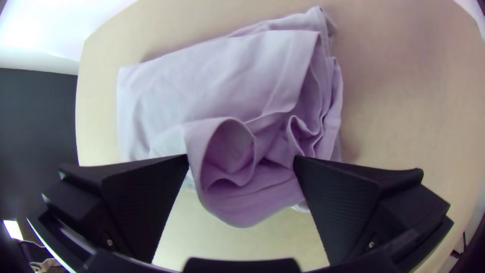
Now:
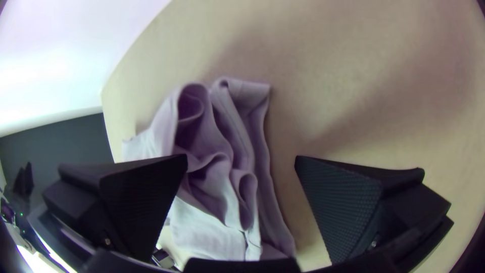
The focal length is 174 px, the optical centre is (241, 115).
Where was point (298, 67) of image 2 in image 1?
[354, 23]
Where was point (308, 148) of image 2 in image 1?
[359, 67]
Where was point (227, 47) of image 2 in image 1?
out of view
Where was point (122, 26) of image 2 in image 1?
out of view
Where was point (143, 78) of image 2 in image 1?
[186, 7]
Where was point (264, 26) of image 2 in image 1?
out of view
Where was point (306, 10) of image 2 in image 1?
[360, 0]
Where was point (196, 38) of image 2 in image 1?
out of view
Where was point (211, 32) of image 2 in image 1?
out of view
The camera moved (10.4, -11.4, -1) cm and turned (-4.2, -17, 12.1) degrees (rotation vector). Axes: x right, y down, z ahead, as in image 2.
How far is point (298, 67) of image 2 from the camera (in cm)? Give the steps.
Match in image 1: (354, 23)
Lens distortion: too large to triangulate
Estimated depth ≈ 10.9 cm
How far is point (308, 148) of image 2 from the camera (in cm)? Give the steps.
Match in image 1: (359, 67)
Lens distortion: too large to triangulate
Estimated depth ≈ 11.4 cm
